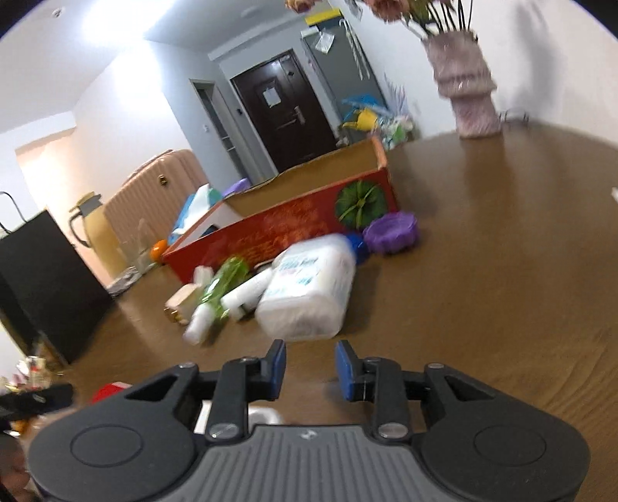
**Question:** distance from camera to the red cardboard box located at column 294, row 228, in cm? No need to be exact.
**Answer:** Maybe 33 cm.

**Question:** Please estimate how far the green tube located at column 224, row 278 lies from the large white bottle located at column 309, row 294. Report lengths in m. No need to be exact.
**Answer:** Roughly 0.16 m.

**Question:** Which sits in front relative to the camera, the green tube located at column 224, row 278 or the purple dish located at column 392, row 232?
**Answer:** The purple dish is the nearer one.

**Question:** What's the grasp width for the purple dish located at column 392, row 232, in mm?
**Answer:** 55 mm

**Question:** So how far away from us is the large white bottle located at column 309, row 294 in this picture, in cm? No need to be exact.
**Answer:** Estimated at 20 cm.

